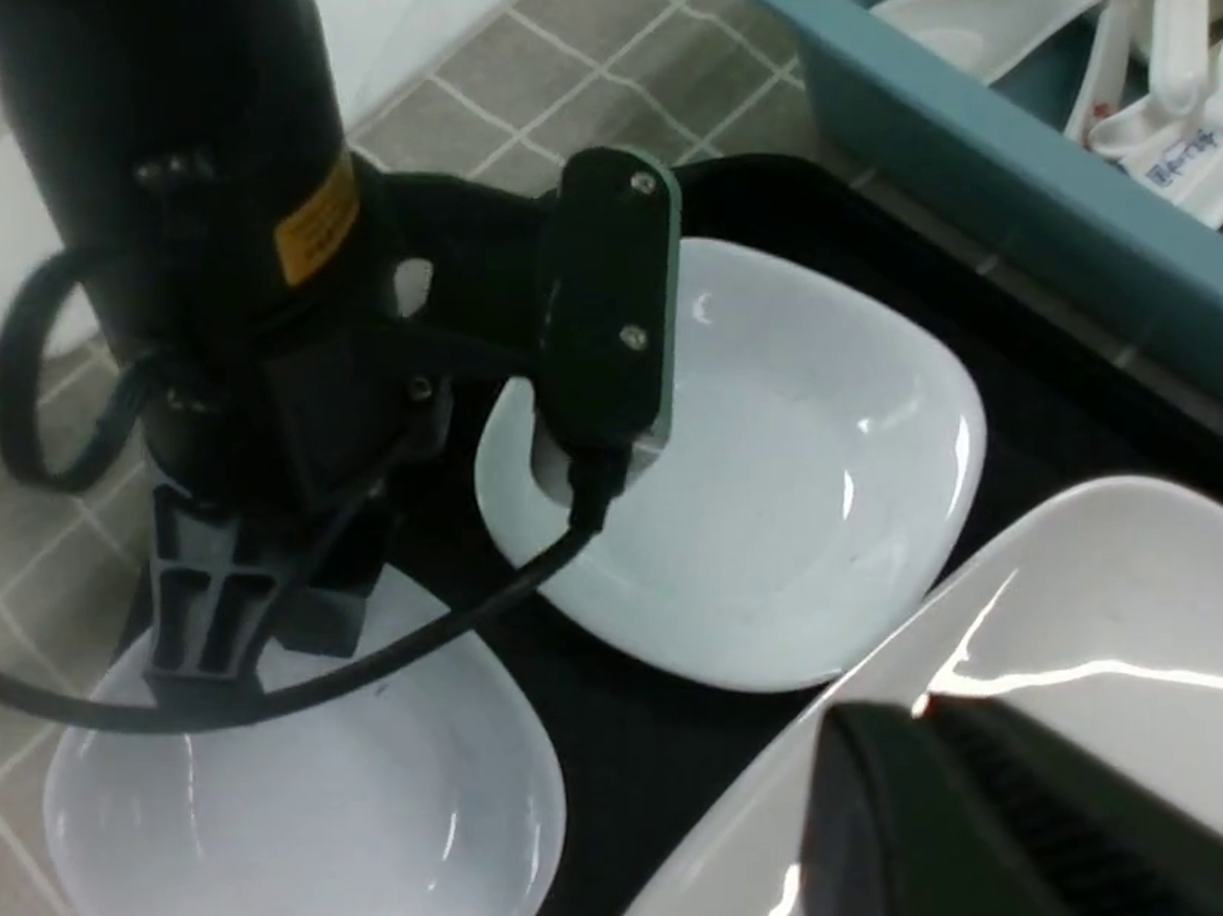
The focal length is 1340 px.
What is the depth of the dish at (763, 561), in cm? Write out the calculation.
Real span ≈ 12.0 cm
Edge pixels: (702, 682), (858, 293)
Apparent span = √((858 - 702)² + (682 - 293)²) = 419 px
Depth = focal length × real span / apparent span = 1340 × 12.0 / 419 = 38.4 cm
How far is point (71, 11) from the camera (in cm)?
20.4
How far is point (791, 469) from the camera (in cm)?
38.2
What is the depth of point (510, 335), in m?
0.293
